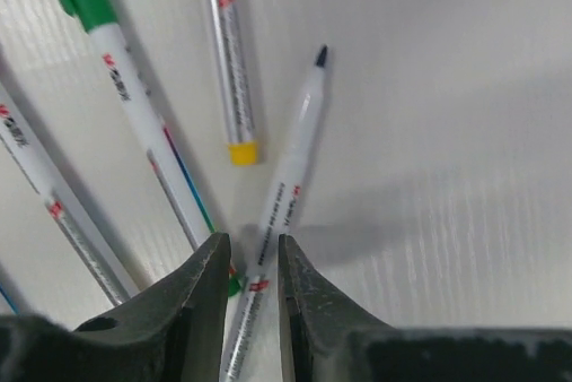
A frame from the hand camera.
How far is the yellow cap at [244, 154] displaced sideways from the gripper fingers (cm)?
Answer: Left by 1.1 centimetres.
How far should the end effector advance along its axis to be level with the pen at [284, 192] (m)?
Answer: Approximately 0.017 metres.
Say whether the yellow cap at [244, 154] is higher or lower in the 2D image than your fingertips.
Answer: Higher.
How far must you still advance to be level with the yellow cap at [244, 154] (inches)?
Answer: Approximately 0.8 inches.
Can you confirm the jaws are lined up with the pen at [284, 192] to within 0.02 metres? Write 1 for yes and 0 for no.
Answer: 1
